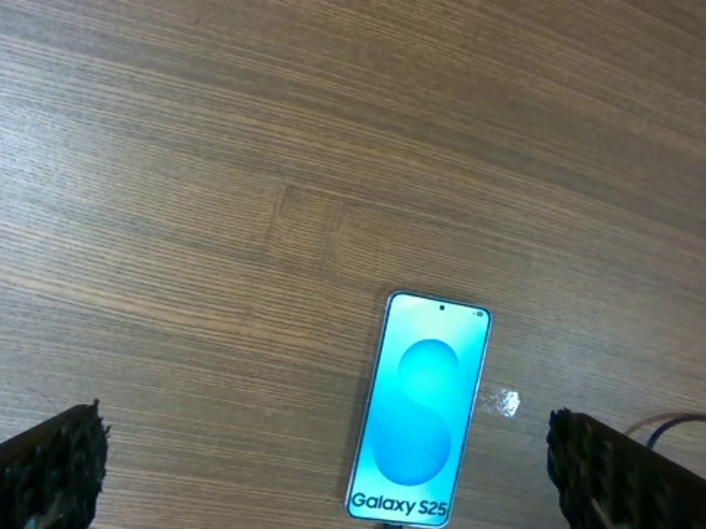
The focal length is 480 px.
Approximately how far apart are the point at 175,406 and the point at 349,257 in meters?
0.137

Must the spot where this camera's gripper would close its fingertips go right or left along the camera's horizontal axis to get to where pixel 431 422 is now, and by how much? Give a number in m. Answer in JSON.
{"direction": "right", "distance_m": 0.054}

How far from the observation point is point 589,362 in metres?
0.340

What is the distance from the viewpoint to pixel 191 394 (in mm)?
279

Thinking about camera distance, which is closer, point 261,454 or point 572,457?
point 572,457

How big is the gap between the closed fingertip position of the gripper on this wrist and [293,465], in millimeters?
222

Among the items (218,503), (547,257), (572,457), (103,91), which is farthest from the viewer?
(547,257)

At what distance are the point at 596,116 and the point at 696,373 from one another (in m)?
0.206

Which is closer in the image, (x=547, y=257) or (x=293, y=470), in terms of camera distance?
(x=293, y=470)

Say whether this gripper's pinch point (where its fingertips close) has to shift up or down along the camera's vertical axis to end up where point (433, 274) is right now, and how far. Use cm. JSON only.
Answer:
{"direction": "up", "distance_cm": 2.8}

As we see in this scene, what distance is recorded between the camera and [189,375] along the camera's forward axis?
0.279m

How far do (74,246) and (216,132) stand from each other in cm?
10.3

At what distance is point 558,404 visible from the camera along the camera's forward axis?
335 mm

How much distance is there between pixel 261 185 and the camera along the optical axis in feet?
0.933

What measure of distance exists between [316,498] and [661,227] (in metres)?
0.305

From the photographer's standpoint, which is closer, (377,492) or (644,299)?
(377,492)

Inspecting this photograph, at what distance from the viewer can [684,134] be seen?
0.350m

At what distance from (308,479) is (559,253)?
224 millimetres

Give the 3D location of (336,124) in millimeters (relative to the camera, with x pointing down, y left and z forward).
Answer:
(-86, 11, 293)

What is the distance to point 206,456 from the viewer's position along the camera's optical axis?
0.283m

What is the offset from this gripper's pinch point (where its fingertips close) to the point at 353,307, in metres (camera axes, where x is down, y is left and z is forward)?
(-0.007, -0.005, 0.205)

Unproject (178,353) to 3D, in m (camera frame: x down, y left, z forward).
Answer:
(0.052, 0.103, 0.277)

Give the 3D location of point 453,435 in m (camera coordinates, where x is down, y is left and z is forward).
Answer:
(0.110, -0.065, 0.308)

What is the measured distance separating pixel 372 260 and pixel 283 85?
0.392 feet

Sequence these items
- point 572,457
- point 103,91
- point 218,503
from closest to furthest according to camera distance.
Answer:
point 572,457
point 103,91
point 218,503

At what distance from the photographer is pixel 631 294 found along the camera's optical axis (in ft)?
1.133

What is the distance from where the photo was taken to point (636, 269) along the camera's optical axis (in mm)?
346
